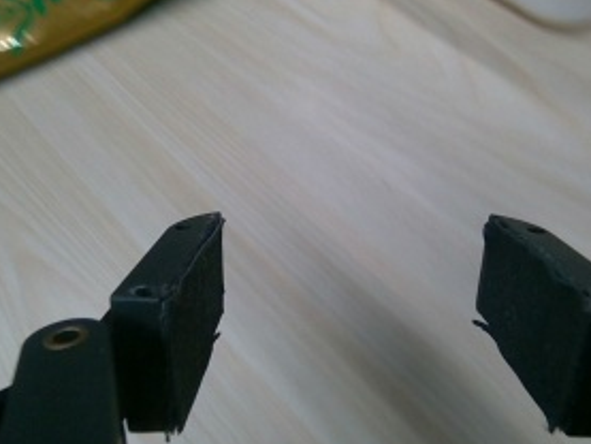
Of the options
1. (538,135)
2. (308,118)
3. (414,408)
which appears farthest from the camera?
(308,118)

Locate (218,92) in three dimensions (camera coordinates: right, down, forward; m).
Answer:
(-0.033, -0.056, 0.199)

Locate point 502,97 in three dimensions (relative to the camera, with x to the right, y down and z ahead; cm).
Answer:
(7.9, -4.8, 17.3)

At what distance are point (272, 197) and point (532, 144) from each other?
0.318 feet

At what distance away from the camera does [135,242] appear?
179 millimetres

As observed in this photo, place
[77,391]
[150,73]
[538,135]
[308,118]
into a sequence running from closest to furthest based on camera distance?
[77,391] → [538,135] → [308,118] → [150,73]

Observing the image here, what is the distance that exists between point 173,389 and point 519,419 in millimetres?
109

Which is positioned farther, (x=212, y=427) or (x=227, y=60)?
(x=227, y=60)

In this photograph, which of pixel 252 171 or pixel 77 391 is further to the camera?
pixel 252 171

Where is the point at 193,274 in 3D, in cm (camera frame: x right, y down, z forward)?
(-1.7, 0.9, 7.8)

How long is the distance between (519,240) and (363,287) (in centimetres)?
7.7

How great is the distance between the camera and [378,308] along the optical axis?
0.501 ft

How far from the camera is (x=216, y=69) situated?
0.205 metres

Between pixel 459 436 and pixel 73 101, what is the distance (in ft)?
0.675

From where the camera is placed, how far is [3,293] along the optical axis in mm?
182

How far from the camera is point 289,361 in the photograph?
5.97 inches

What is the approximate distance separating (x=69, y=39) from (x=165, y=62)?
0.054 m

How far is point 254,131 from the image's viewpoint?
0.189 metres

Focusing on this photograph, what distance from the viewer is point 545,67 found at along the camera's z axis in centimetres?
17.5

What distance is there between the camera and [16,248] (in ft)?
0.618

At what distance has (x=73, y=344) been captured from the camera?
6.5cm

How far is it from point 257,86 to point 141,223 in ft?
0.243
